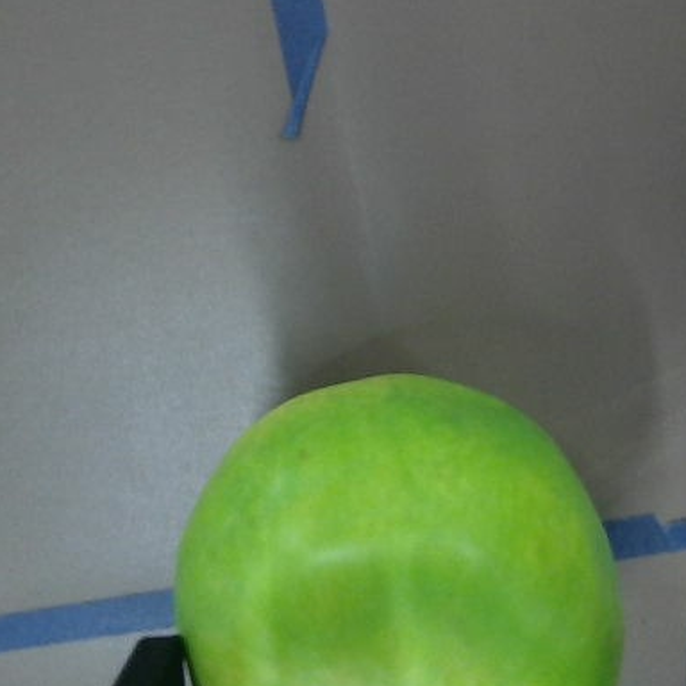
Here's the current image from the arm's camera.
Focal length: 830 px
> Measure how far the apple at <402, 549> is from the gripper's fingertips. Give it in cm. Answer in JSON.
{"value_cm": 4.8}
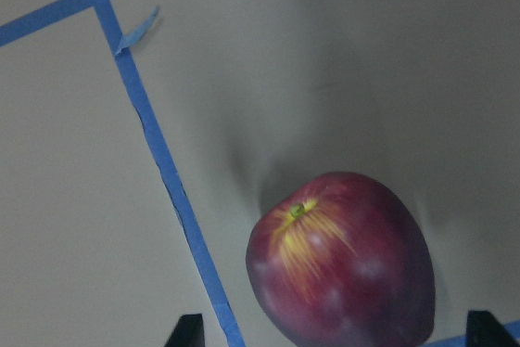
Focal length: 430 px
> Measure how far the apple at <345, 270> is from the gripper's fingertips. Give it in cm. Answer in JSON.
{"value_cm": 1.9}
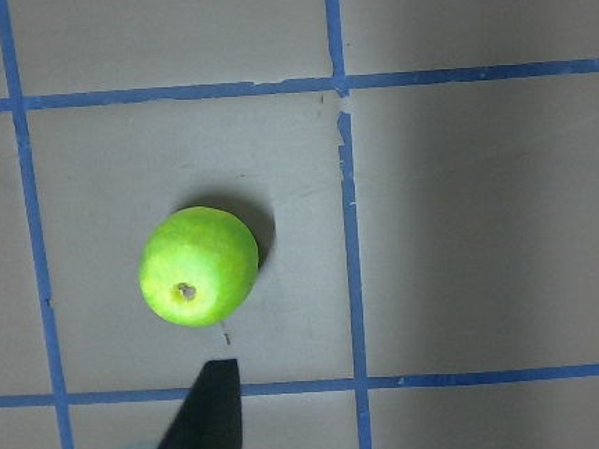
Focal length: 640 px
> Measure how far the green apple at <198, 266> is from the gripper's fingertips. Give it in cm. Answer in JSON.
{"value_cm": 29.4}
